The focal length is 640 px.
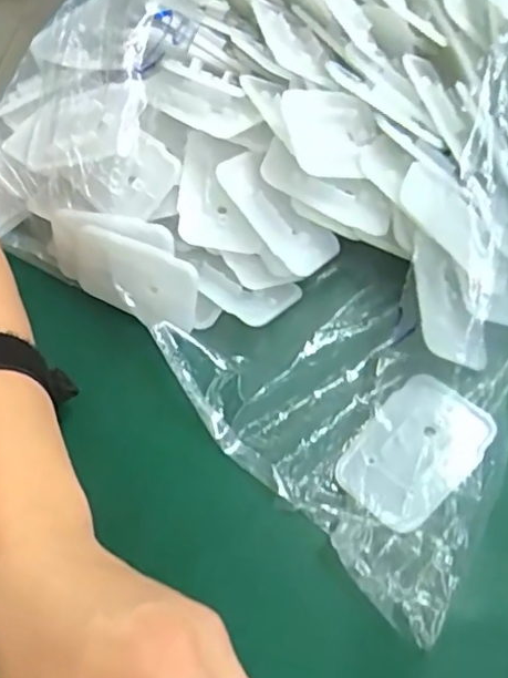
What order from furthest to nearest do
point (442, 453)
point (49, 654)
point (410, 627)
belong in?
1. point (442, 453)
2. point (410, 627)
3. point (49, 654)

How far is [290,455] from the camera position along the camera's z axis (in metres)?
0.292

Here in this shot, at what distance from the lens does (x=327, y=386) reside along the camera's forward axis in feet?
1.022

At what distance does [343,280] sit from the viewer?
328 millimetres

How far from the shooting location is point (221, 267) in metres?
0.322

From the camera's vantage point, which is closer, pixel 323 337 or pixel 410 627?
pixel 410 627

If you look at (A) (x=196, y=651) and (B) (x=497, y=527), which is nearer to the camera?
(A) (x=196, y=651)

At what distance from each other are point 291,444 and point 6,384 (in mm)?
128

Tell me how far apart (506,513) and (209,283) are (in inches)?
6.66

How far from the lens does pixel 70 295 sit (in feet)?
1.117

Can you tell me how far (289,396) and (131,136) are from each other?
0.488 ft

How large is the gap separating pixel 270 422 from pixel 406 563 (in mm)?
82

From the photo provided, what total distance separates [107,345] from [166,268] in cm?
5.8

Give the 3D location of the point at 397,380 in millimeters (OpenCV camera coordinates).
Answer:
(67, 19, 312)

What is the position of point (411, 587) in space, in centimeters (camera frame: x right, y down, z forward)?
(6.2, 9.9, 26.4)

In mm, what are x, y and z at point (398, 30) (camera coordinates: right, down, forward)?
(73, -158, 329)

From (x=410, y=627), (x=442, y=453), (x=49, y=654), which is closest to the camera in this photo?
(x=49, y=654)

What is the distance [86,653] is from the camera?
7.27 inches

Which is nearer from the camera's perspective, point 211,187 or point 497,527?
point 497,527

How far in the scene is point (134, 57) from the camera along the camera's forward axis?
31.2cm

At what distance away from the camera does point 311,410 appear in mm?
305

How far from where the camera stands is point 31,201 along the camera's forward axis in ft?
1.090

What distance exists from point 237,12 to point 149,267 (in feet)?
0.545
